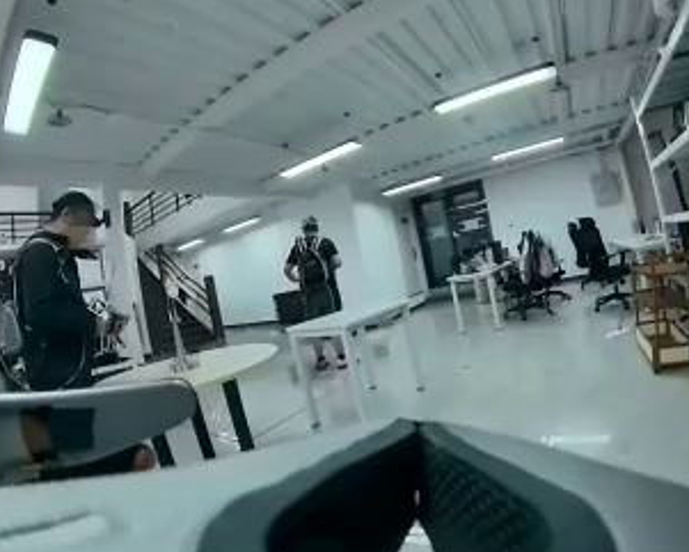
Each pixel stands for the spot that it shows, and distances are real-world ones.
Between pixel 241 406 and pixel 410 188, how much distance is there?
4415mm

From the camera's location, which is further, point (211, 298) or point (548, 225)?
point (211, 298)

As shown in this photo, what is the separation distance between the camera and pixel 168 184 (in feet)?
14.575

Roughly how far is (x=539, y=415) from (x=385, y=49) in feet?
9.935

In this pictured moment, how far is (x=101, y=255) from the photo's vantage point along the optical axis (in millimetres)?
3712

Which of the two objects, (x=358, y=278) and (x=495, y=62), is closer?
(x=495, y=62)

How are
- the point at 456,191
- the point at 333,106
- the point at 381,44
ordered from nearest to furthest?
the point at 381,44
the point at 333,106
the point at 456,191

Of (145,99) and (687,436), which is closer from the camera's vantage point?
(687,436)

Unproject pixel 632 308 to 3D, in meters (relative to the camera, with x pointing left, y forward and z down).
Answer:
(-3.267, 3.086, 0.437)

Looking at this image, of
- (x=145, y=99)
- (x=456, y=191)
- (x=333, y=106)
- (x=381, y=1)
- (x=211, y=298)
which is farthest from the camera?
(x=211, y=298)

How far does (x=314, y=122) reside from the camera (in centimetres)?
388.2

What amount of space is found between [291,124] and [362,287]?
2541 mm

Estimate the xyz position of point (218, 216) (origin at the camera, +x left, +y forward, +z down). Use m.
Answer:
(2.136, 5.757, -0.971)

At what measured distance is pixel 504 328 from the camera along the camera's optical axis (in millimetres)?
3935

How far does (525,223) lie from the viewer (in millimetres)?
4707

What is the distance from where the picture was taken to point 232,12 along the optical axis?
1972mm

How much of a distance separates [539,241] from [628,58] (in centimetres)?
252.5

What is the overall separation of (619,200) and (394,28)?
4171 mm

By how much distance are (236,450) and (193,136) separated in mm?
2898

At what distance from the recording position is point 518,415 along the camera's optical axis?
6.075ft

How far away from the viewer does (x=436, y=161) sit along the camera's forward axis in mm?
5110

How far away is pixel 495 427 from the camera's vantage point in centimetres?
180.6

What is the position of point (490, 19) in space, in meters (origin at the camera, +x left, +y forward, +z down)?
(-1.120, 2.205, -2.120)
